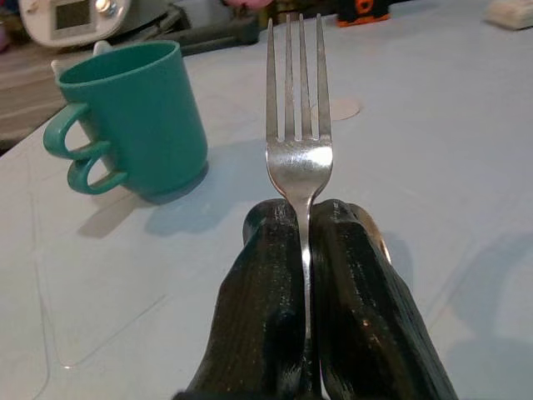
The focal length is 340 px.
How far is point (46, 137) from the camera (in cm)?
18.7
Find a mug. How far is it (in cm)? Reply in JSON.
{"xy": [128, 95], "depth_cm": 19.6}
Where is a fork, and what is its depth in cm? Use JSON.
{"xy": [298, 164], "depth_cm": 11.1}
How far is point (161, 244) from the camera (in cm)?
21.5
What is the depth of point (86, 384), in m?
0.154
